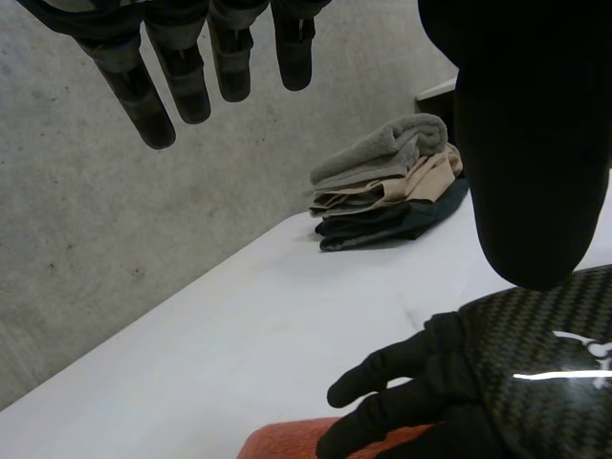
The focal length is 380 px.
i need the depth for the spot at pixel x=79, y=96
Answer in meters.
0.63 m
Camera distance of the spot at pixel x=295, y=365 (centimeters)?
38 cm
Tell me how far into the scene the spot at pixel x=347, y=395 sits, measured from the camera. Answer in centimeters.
18 cm
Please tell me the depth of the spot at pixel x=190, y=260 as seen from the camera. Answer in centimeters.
77 cm
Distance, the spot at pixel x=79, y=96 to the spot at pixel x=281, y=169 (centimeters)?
49 cm
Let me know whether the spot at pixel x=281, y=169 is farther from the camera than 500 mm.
yes
